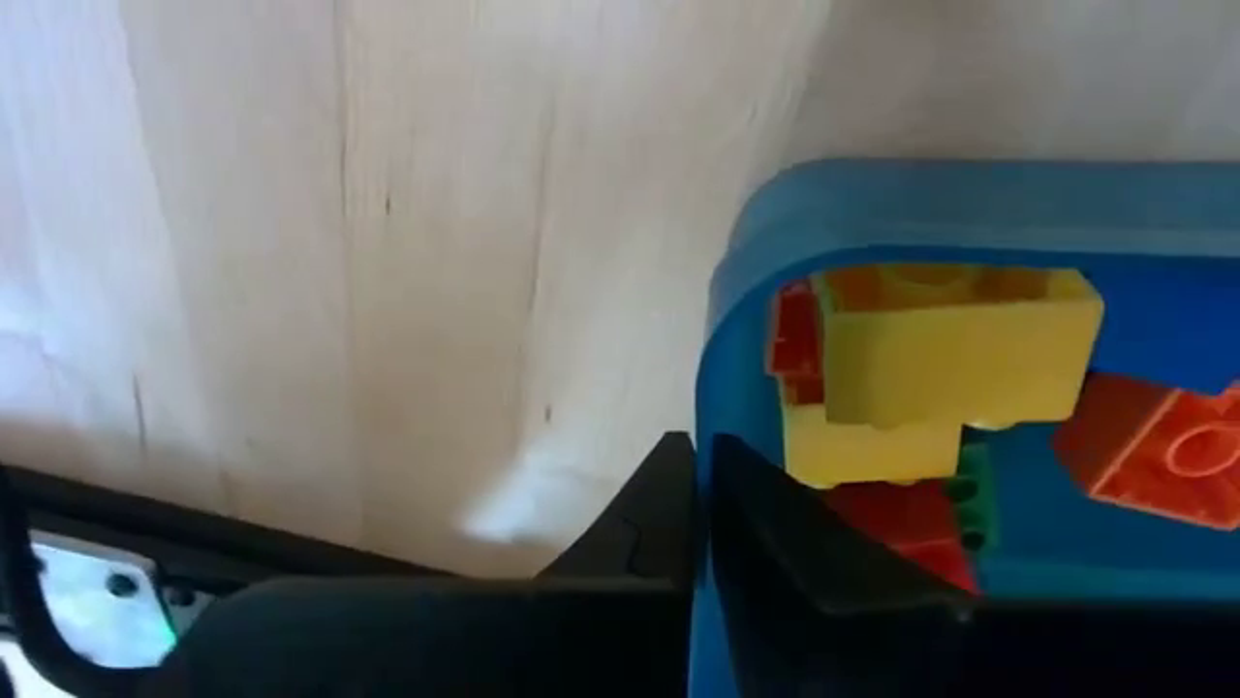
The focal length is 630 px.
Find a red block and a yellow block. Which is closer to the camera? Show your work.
Red block: at (1147, 443), depth ≈ 11.9 cm
Yellow block: at (958, 340), depth ≈ 9.8 cm
Comparison: 9.8 < 11.9
Answer: yellow block
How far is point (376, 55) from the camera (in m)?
0.129
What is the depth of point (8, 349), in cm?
18.6
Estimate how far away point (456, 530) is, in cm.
20.0
